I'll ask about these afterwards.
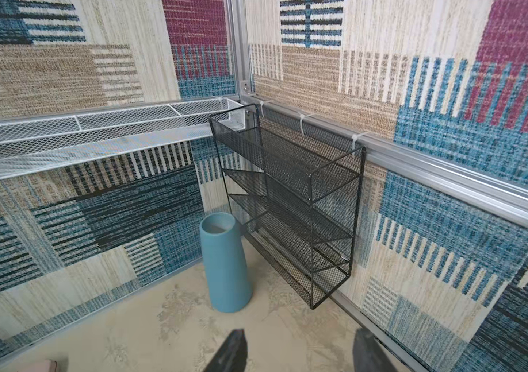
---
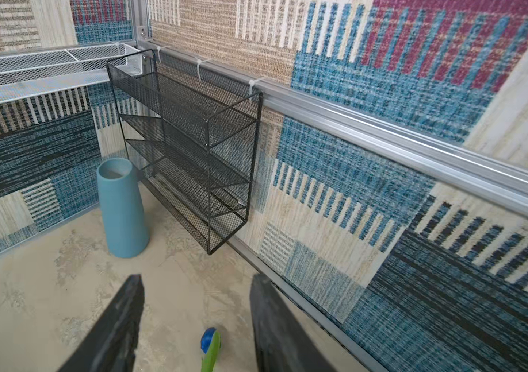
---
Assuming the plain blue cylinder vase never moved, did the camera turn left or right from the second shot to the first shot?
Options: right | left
left
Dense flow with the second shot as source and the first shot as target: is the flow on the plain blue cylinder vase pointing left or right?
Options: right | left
right
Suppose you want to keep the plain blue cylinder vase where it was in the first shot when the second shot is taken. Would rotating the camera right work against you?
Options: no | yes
yes
